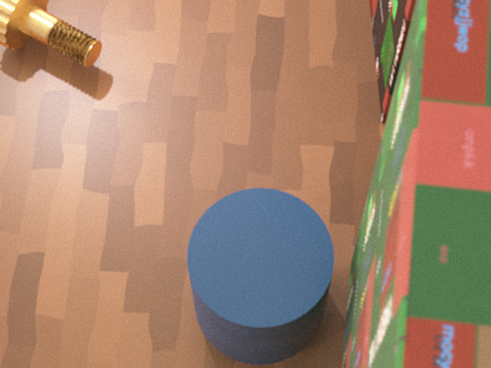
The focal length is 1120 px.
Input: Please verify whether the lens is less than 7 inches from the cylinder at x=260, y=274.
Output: no
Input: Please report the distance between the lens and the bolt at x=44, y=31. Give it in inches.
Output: 17.2
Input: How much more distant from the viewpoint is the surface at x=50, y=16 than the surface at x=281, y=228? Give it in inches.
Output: 2.7
